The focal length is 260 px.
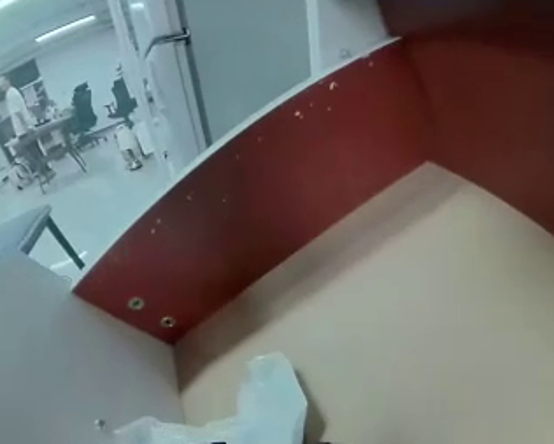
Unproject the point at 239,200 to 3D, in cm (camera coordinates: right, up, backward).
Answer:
(-2.3, 1.4, -17.1)

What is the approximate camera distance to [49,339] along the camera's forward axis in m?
0.108

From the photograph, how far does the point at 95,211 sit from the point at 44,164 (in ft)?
7.539

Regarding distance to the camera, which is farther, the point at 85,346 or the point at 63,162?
the point at 63,162

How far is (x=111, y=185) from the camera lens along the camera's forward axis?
6.430 ft

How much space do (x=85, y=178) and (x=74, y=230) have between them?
1218 millimetres

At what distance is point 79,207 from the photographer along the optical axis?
178.4 centimetres

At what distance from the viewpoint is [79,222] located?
1575 millimetres

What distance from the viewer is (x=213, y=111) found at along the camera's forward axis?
487 millimetres

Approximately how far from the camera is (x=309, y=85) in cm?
15.9

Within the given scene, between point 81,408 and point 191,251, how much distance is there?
11.4 cm

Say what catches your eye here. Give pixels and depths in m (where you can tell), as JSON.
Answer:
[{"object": "reddish-brown side wall", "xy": [242, 190], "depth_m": 0.169}, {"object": "pulled-out drawer", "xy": [518, 322]}]

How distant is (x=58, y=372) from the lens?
9.9cm

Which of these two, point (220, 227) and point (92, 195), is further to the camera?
point (92, 195)

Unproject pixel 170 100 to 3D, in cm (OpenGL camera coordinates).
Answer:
(-17.9, 21.8, -45.6)

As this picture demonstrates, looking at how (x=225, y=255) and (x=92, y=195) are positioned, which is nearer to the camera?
(x=225, y=255)

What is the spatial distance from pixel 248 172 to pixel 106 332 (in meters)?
0.138

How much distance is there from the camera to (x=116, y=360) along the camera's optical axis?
137 mm
